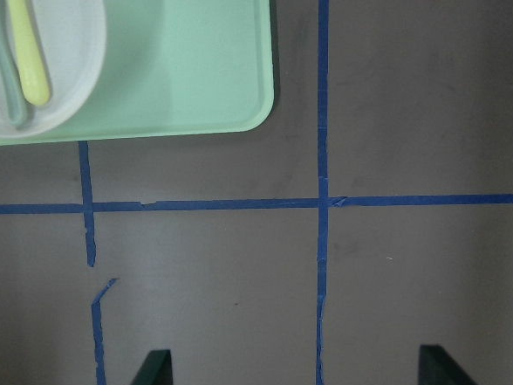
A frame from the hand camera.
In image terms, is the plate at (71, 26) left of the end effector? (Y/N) Y.
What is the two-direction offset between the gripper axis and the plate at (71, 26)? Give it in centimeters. left: 19.7; up: 21.0
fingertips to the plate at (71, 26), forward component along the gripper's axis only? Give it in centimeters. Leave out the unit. 24.8
